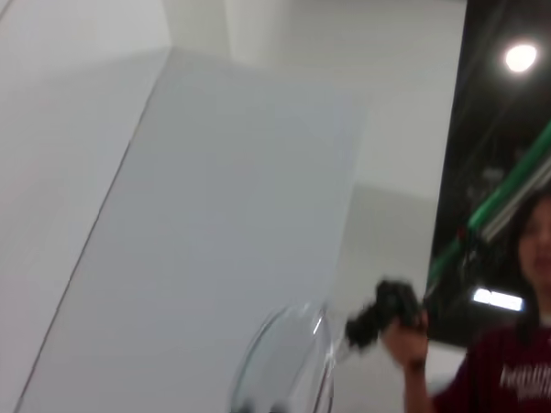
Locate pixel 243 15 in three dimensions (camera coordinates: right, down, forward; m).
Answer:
(-0.094, -0.564, 1.652)

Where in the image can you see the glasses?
(284, 373)

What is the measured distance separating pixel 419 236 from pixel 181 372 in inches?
58.00

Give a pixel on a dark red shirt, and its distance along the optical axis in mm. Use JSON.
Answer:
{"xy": [523, 373], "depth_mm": 1038}

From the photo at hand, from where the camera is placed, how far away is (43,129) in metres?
0.698

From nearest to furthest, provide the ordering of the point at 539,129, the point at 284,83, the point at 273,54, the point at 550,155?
the point at 284,83 < the point at 273,54 < the point at 550,155 < the point at 539,129

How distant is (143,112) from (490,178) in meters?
4.537

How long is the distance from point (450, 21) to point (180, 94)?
1956 millimetres

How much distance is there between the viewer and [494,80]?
410.4cm

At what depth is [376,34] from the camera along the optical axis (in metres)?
2.542

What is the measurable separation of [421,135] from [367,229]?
0.487 m

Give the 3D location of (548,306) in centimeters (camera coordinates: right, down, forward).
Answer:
(52.6, 19.3, 109.2)

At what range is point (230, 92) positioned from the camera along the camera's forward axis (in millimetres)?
1050

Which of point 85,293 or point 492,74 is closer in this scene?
point 85,293

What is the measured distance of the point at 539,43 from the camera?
3721 mm

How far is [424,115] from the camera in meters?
2.358

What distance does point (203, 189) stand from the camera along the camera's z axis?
96.0 cm

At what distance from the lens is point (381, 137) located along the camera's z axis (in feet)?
7.569
